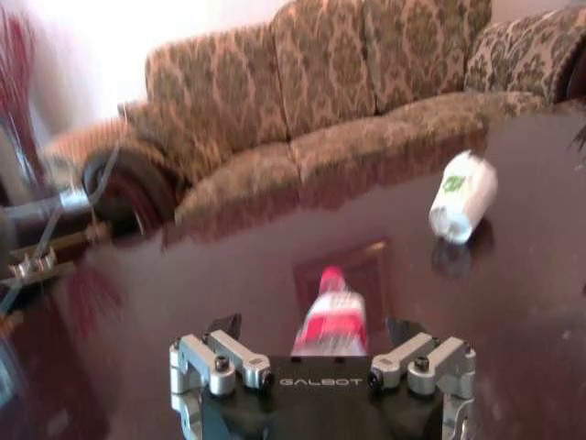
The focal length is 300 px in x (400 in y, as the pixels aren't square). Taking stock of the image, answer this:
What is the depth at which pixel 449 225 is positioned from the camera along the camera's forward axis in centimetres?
43.2

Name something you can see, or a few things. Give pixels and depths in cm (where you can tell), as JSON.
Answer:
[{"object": "bottle", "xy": [331, 322]}, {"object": "white paper cup", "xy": [463, 195], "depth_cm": 42.3}]

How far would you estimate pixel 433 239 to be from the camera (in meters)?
0.446

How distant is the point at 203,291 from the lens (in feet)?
1.562

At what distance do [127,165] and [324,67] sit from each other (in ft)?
3.568

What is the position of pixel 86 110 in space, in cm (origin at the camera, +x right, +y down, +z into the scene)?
(-133.2, -54.9, 187.3)

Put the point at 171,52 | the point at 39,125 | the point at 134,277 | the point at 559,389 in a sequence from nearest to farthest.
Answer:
1. the point at 559,389
2. the point at 134,277
3. the point at 171,52
4. the point at 39,125

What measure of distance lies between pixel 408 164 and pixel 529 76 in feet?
3.298

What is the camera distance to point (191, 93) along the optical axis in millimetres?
1619

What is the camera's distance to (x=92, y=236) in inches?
47.62

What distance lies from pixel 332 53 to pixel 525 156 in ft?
4.116

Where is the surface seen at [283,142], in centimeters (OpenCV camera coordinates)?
(-6.9, -34.5, 164.5)

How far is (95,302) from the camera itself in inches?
20.93

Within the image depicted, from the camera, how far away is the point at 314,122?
1676 millimetres

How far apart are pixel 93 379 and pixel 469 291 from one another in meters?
0.453

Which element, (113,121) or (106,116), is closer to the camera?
(113,121)

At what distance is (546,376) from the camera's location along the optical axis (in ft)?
0.762

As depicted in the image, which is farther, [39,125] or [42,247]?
[39,125]
